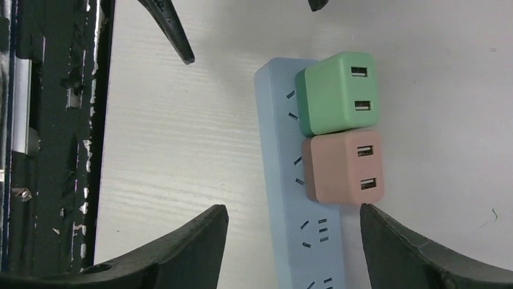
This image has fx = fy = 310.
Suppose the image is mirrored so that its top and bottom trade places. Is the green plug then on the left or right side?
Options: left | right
right
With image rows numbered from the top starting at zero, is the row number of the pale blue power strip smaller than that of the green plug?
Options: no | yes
no
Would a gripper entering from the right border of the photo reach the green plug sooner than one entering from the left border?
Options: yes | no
yes
